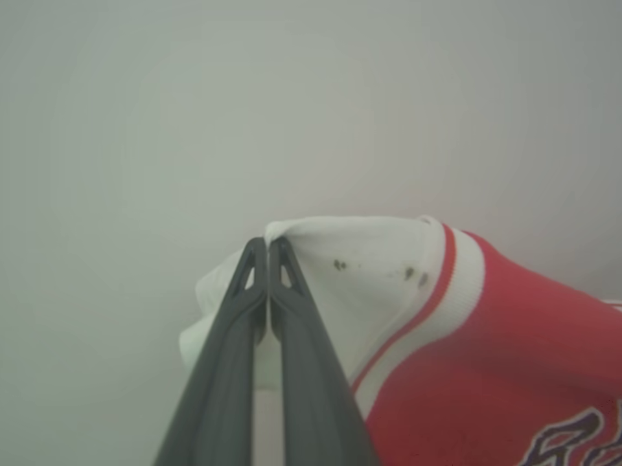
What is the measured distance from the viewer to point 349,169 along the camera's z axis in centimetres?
18.0

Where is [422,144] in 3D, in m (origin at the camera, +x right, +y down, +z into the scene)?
(0.064, -0.051, 0.186)

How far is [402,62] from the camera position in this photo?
17.5 cm

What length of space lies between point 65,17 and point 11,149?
74 millimetres

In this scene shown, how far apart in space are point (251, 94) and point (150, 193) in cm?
7.6

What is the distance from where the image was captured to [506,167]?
0.650 feet

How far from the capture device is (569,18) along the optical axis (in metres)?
0.184

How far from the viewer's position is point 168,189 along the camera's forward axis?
16.6cm

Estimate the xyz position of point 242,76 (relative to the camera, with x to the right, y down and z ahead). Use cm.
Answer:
(-3.6, -8.3, 16.2)

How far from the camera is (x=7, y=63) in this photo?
0.467ft

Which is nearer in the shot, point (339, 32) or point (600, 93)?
point (339, 32)

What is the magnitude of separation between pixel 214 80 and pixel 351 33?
0.077 m

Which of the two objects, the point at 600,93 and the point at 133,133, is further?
the point at 600,93

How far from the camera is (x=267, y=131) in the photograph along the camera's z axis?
0.555 feet

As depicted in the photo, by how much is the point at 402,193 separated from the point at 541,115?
99mm

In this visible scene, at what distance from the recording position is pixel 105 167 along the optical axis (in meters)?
0.158
